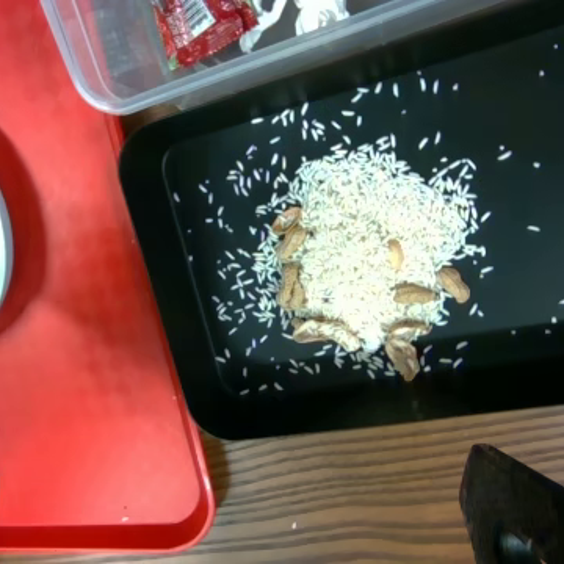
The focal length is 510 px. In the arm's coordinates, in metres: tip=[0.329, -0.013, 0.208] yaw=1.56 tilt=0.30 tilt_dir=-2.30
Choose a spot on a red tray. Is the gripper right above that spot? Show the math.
Red tray: pixel (60, 390)
Where the gripper would land: (312, 260)
Error right in the image ≈ -0.177 m
Error up in the image ≈ -0.108 m
Image right, in the arm's axes = (cos(yaw), sin(yaw)) = (cos(1.56), sin(1.56)) = (0.011, 1.000)
Image up, in the arm's axes = (-sin(yaw), cos(yaw)) = (-1.000, 0.011)
Move = error right × image right + error up × image up = -0.177 × (0.011, 1.000) + (-0.108) × (-1.000, 0.011) = (0.106, -0.178) m
Goal = tip + move = (0.329, -0.013) + (0.106, -0.178) = (0.435, -0.191) m
Length of the move = √(0.106² + (-0.178)²) = 0.207 m
Lined up (within 0.02 m)? 0.207 ≥ 0.02, so no
